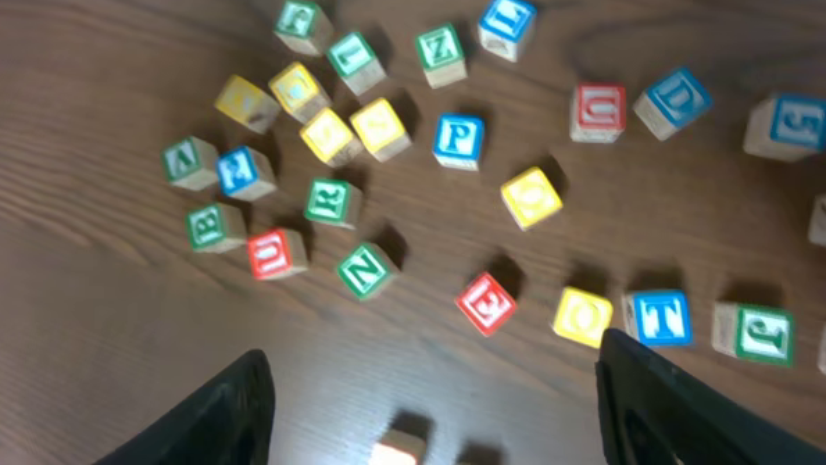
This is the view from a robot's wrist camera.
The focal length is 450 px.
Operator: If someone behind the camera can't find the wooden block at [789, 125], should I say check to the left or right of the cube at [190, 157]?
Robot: Right
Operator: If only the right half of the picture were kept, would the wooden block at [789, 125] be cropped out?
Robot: No
